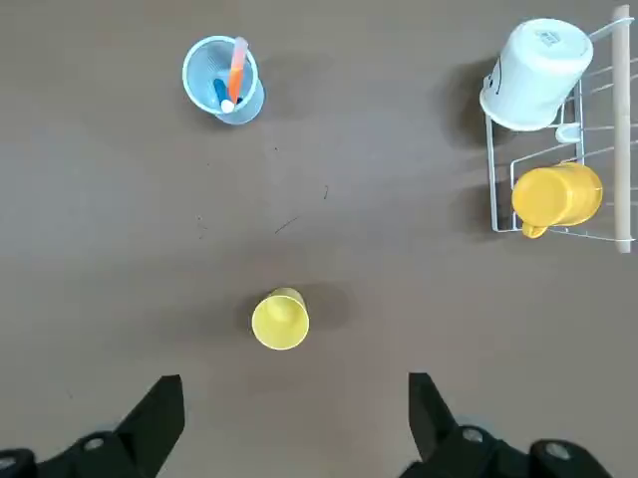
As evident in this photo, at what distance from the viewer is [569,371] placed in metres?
0.608

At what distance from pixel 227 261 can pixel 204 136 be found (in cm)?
18.7

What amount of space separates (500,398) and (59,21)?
868 millimetres

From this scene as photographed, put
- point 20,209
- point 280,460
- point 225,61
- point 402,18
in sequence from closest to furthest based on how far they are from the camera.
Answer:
1. point 225,61
2. point 402,18
3. point 20,209
4. point 280,460

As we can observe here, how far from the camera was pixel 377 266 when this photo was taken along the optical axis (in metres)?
0.587

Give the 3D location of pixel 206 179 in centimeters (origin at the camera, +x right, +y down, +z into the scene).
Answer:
(-16.7, -9.0, 56.9)

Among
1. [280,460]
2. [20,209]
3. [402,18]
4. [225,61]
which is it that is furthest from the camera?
[280,460]

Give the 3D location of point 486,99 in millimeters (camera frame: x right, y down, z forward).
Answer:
(203, -173, 467)

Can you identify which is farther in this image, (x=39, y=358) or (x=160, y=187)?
(x=39, y=358)

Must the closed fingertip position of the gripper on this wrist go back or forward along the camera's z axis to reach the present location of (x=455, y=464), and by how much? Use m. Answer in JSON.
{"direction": "back", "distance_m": 0.072}

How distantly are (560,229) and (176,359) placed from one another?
62.4 centimetres

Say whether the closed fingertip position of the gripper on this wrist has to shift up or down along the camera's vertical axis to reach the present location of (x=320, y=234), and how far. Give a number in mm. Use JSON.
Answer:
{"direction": "up", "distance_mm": 64}

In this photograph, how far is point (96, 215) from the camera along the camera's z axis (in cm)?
57.8

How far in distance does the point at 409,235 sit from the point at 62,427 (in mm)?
642

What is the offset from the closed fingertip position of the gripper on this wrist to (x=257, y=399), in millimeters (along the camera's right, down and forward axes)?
(-92, 202, 464)

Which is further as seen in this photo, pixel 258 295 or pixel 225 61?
pixel 258 295

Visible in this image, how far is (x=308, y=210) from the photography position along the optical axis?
0.575 metres

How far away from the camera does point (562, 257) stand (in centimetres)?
58.2

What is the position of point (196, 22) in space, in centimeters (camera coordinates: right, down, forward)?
(-17.3, -30.7, 53.8)

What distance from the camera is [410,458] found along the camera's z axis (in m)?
0.631

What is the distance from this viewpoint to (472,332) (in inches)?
23.63

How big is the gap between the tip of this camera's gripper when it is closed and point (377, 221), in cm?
44.0

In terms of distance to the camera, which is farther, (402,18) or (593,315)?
(593,315)

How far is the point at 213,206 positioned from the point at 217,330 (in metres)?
0.193

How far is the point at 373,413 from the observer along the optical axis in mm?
621

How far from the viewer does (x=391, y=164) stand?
56.5cm

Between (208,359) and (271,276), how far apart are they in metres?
0.171
